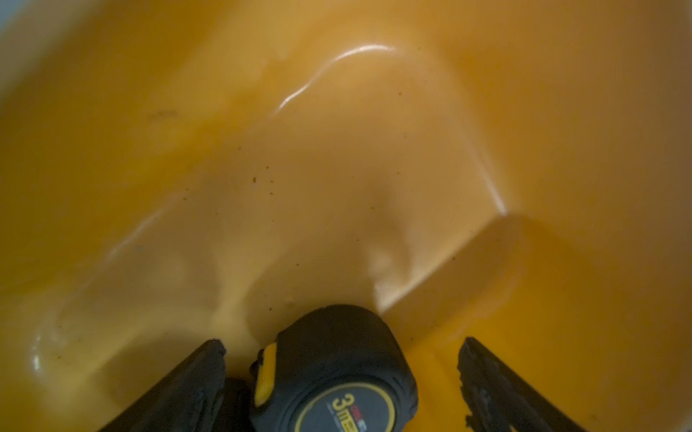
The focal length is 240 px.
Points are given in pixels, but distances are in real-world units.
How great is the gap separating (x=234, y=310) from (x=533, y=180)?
0.14 m

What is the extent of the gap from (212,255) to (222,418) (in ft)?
0.20

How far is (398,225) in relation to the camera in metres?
0.11

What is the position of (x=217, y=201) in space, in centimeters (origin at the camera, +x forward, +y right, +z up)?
(10.2, -5.2, 0.5)

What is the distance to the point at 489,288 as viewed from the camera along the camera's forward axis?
12.7 centimetres

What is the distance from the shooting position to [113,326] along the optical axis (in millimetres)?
110

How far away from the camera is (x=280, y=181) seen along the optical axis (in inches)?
4.05

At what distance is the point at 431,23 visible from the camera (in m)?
0.09

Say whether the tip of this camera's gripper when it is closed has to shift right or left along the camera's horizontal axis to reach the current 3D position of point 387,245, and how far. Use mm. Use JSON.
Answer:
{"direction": "right", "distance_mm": 22}

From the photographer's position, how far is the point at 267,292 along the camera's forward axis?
0.375 feet

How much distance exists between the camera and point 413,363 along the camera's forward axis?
0.13 metres

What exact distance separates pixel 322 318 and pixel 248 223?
5.0 cm

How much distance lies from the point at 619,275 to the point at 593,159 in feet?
0.14

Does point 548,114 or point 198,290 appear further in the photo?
point 198,290

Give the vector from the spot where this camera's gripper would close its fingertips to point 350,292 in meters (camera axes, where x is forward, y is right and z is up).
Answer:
(0.024, 0.004, 0.014)

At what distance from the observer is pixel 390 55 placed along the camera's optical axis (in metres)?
0.10

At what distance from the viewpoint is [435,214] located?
0.375 ft

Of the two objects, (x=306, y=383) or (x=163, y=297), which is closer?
(x=306, y=383)

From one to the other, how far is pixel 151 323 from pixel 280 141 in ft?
0.32

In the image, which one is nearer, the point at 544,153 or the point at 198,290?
the point at 544,153

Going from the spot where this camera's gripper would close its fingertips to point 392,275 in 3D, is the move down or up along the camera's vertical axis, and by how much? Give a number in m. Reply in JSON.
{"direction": "up", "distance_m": 0.022}

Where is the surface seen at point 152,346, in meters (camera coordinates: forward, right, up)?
(0.114, -0.089, -0.059)

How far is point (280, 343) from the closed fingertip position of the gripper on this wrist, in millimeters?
27

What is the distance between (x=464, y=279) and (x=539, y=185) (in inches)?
2.10

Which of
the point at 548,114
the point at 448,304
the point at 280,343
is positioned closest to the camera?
the point at 548,114

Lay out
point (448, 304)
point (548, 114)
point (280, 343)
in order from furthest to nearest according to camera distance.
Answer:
point (448, 304), point (280, 343), point (548, 114)

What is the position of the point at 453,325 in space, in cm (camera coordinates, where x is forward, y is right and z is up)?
(13.0, 6.0, -5.7)
